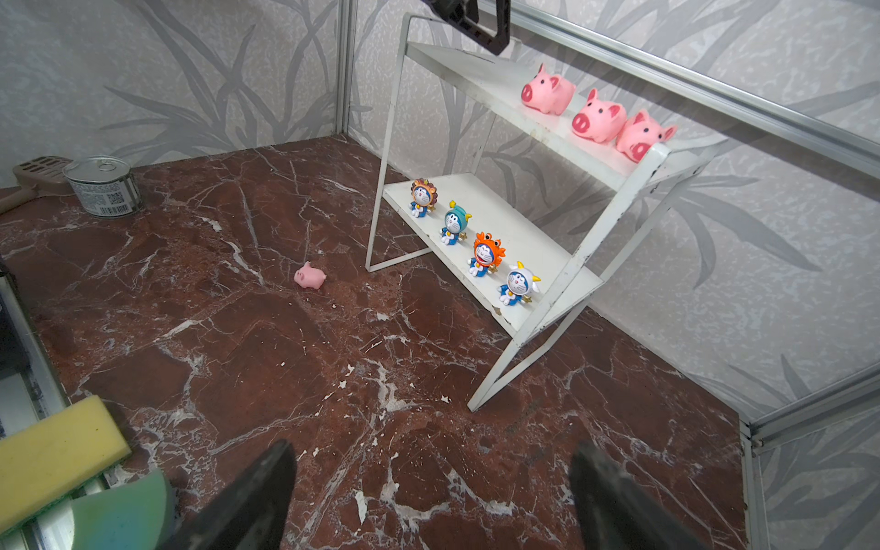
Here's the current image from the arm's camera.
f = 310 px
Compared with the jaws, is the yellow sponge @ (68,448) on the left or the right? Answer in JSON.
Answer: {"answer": "left"}
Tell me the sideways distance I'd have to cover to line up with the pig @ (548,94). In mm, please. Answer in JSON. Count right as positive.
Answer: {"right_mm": 109}
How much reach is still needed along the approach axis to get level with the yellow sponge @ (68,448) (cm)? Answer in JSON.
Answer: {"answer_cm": 13.0}
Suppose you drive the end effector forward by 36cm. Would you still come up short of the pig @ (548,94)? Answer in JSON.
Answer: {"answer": false}
